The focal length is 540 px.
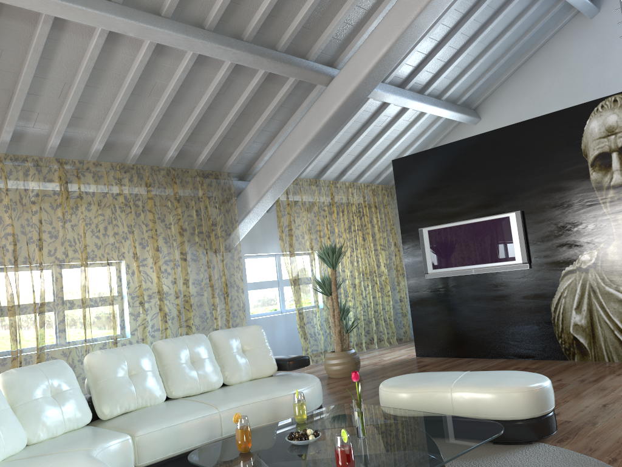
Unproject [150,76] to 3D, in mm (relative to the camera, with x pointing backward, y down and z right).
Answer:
(-5069, -1478, -1512)

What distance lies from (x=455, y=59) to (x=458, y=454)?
18.6ft

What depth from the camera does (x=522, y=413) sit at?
3.15 meters

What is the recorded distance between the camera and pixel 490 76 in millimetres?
7653

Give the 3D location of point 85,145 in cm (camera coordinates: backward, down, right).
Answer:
(-548, -90, -229)

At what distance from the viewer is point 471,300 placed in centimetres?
641

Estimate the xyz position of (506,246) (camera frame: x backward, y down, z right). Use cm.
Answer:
(-604, 15, 219)

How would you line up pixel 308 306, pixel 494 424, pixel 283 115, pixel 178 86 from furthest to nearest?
pixel 308 306, pixel 283 115, pixel 178 86, pixel 494 424

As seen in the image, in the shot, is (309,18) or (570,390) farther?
(309,18)

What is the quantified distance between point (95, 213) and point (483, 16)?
26.1ft

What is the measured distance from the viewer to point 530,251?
232 inches

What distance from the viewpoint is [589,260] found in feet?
17.9

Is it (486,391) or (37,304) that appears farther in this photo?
(37,304)

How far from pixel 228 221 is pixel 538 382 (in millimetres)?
9385

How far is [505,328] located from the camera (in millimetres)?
6100

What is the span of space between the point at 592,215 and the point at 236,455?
176 inches

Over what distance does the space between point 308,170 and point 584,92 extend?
3.79m

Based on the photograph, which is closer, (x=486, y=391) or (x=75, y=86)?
(x=486, y=391)

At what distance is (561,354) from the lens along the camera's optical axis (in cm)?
567

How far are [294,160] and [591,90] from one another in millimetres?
4019

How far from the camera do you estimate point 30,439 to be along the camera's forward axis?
288 centimetres

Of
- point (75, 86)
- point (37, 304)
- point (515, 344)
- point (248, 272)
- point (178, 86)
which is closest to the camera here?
point (75, 86)

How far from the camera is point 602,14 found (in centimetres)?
688
